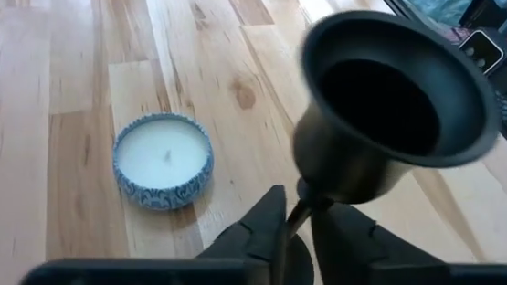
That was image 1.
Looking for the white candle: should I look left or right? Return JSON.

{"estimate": "left"}

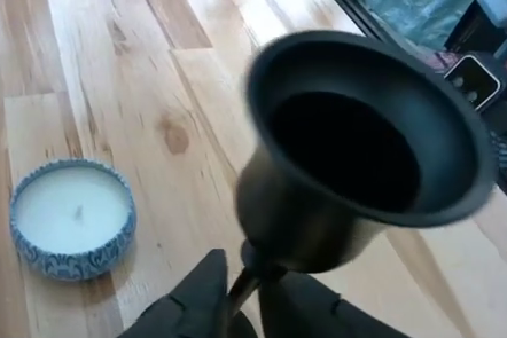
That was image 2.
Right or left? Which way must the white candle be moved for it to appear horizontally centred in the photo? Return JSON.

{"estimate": "right"}

